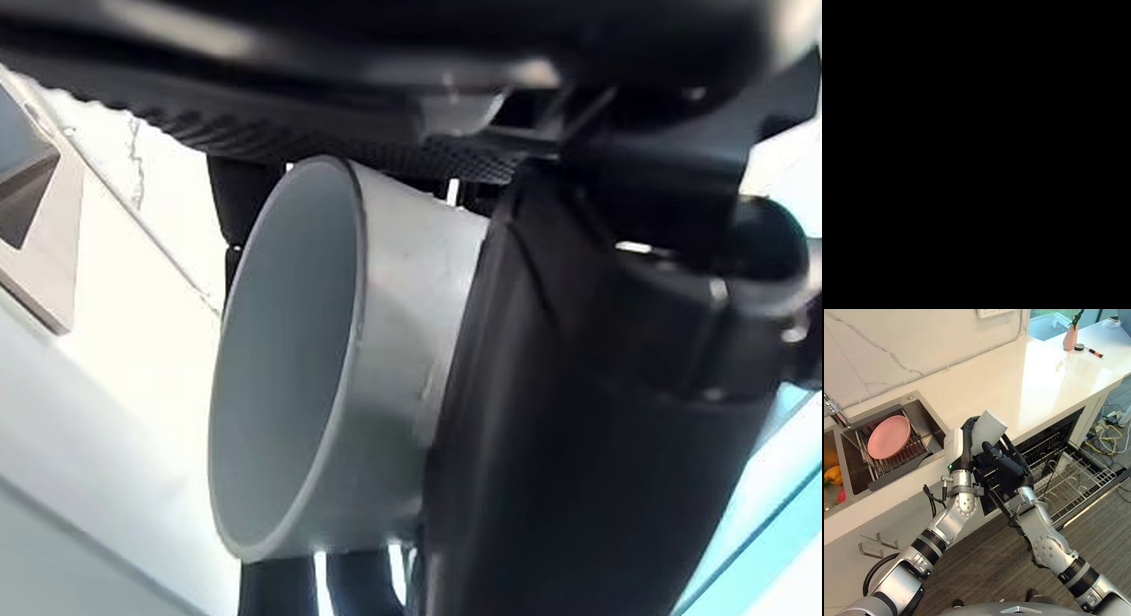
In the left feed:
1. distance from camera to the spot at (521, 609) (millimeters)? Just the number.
67
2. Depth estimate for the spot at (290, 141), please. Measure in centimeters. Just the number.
9.4
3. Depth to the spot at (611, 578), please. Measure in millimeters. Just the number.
63
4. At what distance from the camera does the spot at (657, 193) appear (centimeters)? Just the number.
6.0
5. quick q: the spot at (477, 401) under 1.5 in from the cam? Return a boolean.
False
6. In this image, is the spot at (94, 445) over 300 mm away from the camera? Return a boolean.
False
